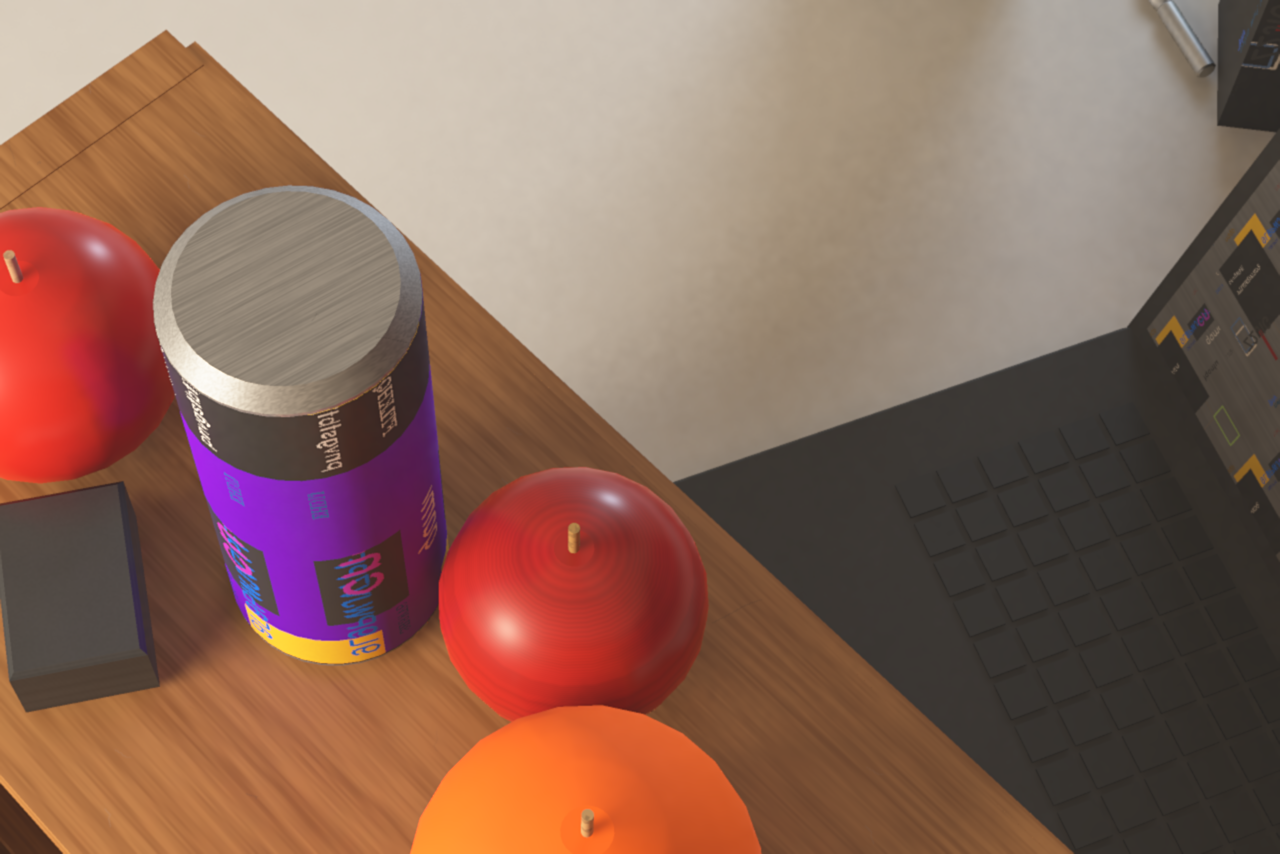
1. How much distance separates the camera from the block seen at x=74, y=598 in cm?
55.9 centimetres.
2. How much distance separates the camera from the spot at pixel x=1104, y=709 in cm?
95.0 centimetres.
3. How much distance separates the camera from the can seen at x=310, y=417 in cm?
46.4 centimetres.
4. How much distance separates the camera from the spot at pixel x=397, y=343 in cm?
46.8 centimetres.
